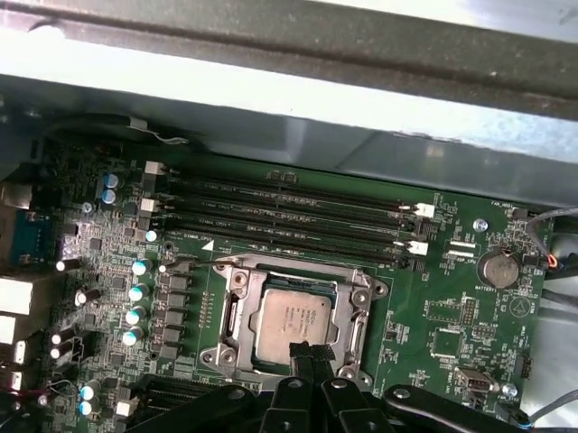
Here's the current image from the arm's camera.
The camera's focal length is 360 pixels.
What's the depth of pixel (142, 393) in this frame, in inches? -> About 7.9 in from the camera.
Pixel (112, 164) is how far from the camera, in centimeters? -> Around 20.7 cm.
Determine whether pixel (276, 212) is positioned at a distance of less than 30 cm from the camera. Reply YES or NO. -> YES.
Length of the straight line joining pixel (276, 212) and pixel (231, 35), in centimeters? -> That's roughly 15.2 cm.
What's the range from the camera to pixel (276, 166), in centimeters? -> That's 20.5 cm.
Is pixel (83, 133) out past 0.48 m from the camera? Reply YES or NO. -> NO.
